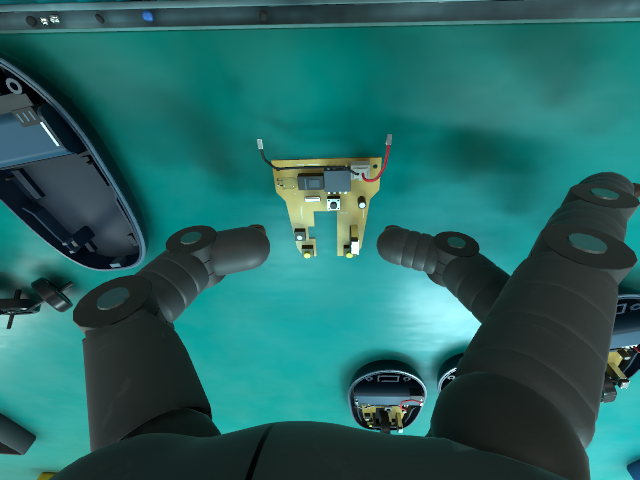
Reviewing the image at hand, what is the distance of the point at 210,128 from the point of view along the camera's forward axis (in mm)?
120

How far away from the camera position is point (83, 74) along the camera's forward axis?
110 millimetres

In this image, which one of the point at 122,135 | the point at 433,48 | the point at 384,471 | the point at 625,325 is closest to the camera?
the point at 384,471

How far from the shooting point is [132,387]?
6.2 cm

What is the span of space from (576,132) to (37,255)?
0.29 metres

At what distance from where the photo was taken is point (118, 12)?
3.95 inches

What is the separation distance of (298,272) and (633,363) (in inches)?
9.34

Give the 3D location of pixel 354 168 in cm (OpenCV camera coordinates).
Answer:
(1.5, -3.1, 12.0)

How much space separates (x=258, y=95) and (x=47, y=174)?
112 mm

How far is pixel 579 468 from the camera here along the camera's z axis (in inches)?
1.31

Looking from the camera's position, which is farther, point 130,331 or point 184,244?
point 184,244

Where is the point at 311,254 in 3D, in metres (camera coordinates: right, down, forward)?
(-0.005, 0.008, 0.152)

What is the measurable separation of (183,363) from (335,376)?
0.19 m

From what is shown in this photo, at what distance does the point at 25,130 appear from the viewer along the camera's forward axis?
10.7cm

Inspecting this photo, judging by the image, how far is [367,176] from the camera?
0.402 feet

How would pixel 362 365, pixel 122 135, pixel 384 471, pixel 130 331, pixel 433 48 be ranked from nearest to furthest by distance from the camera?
pixel 384 471 < pixel 130 331 < pixel 433 48 < pixel 122 135 < pixel 362 365

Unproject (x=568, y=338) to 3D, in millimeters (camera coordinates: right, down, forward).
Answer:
(40, 16, 45)

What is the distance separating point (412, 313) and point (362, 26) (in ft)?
0.51

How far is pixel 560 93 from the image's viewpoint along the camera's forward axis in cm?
10.6

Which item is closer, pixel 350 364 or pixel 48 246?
pixel 48 246

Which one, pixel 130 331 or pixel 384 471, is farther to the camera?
pixel 130 331

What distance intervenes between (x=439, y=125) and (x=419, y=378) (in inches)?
7.16

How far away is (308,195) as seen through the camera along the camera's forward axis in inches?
5.32
